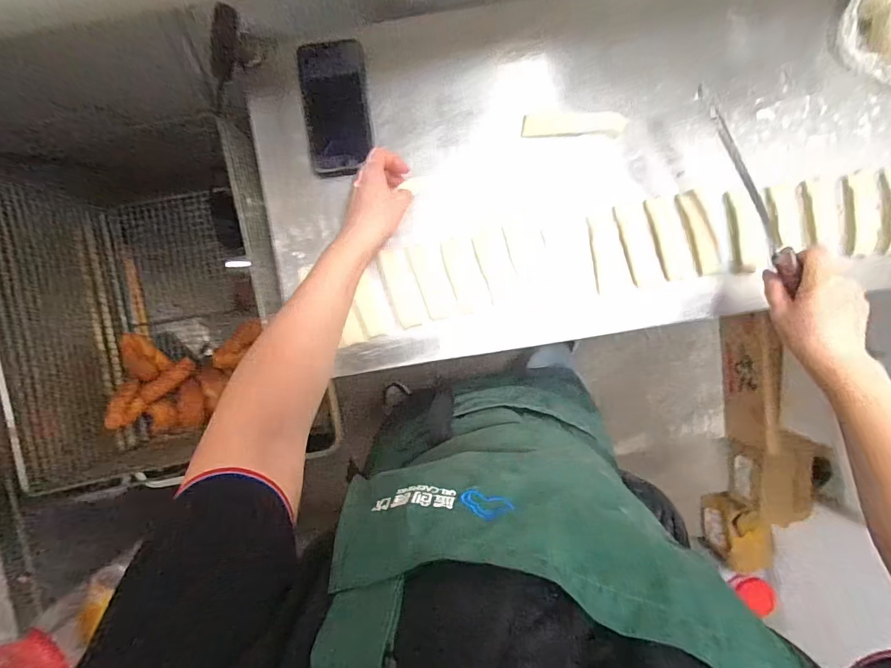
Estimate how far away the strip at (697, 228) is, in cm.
53.4
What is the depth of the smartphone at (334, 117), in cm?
52.7
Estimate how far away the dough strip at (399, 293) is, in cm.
53.2
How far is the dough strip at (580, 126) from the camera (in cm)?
53.6
